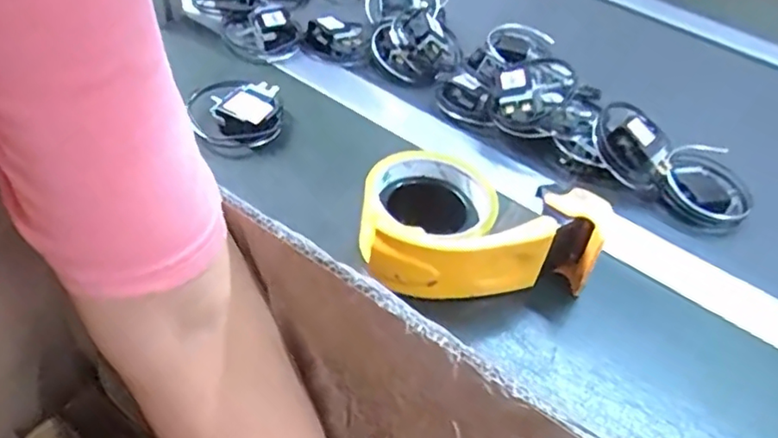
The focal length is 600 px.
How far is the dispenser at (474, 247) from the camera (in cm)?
43.2
